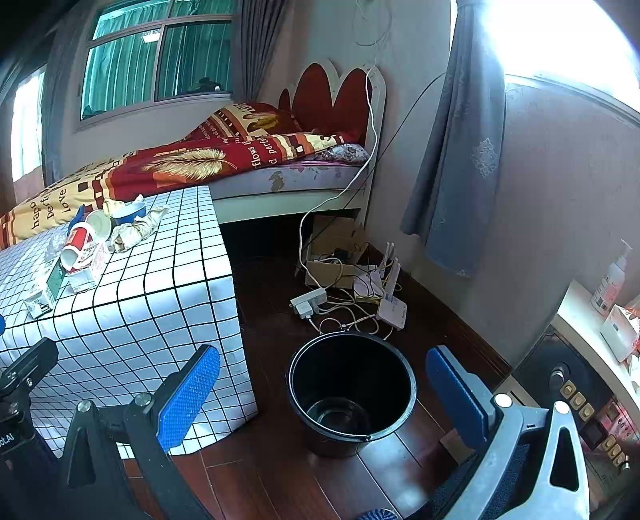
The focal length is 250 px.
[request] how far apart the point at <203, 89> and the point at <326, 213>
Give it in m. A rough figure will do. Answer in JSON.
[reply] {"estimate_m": 1.95}
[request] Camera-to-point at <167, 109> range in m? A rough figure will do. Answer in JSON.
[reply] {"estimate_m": 1.43}
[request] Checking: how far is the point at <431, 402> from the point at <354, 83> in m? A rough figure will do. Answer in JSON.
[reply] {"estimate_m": 1.37}
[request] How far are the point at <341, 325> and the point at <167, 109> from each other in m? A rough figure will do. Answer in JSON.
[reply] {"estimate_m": 2.21}
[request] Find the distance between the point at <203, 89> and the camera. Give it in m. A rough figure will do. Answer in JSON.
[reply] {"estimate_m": 1.64}
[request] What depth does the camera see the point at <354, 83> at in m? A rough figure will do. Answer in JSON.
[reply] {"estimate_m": 0.92}
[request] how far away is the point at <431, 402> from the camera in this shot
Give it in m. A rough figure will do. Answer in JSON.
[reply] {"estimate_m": 0.61}
